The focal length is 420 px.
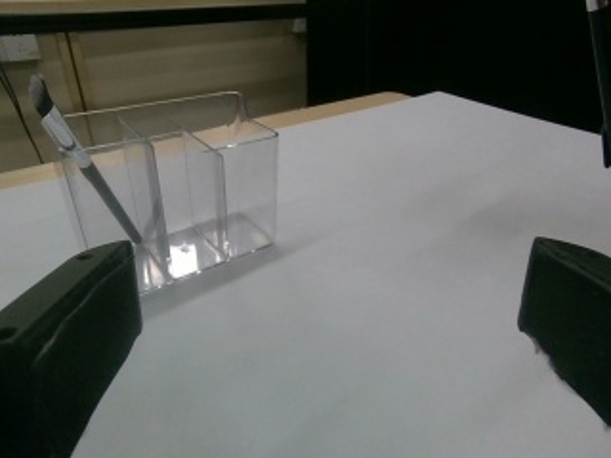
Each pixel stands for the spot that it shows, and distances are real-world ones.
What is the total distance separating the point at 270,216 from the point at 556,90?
1.01 metres

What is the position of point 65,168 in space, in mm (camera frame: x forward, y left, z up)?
(198, 118, 30)

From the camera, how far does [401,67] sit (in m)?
1.42

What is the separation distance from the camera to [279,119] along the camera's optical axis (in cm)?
62.0

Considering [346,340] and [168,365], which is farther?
[346,340]

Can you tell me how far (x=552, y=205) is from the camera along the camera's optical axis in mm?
388

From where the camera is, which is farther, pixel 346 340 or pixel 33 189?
pixel 33 189

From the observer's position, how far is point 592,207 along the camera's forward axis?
15.30 inches

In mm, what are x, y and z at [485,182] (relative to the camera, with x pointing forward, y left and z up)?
(422, -180, 47)

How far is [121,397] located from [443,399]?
0.520ft

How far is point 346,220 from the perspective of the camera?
1.143 feet

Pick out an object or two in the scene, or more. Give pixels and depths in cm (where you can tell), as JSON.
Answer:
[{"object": "clear plastic organizer", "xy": [170, 195]}, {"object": "thin brush", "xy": [79, 159], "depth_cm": 19.7}]

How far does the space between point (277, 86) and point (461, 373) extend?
1811mm

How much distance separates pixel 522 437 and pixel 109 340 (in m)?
0.20

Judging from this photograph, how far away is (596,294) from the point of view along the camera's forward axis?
7.4cm

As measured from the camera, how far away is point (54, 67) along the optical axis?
1.24 m

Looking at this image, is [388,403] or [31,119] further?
[31,119]

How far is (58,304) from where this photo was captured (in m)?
0.06
